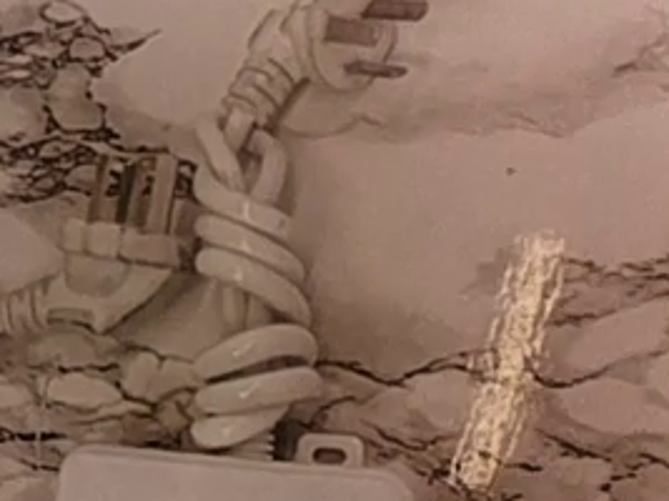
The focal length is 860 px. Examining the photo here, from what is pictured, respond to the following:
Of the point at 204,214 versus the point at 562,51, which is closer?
the point at 204,214

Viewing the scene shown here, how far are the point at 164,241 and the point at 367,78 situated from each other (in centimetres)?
7.2

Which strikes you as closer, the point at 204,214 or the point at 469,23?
the point at 204,214

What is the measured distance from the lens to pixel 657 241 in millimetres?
205

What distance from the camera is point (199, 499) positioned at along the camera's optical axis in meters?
0.171

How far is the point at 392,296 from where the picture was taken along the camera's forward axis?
0.211 metres

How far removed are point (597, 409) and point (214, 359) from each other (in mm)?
90

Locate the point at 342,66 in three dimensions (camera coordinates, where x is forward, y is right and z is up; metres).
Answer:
(0.218, 0.003, 0.047)

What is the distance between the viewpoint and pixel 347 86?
0.225 meters

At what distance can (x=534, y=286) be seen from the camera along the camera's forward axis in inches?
8.13

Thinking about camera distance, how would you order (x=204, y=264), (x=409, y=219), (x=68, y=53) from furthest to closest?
(x=68, y=53)
(x=409, y=219)
(x=204, y=264)

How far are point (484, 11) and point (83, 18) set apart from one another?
12.1 centimetres

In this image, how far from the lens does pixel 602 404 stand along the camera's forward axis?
0.195 m

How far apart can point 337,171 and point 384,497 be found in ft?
0.295

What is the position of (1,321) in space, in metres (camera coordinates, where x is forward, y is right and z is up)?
(0.214, -0.087, -0.019)

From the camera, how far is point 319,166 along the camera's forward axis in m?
0.225

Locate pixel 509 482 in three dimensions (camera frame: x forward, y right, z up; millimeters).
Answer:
(193, 42, -53)

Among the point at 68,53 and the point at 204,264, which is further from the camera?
the point at 68,53

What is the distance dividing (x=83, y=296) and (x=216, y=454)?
0.052 m

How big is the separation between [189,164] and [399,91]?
0.196 ft

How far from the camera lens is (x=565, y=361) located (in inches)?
7.87

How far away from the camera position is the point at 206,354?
18.2cm

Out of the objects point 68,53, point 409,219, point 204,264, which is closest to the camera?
point 204,264
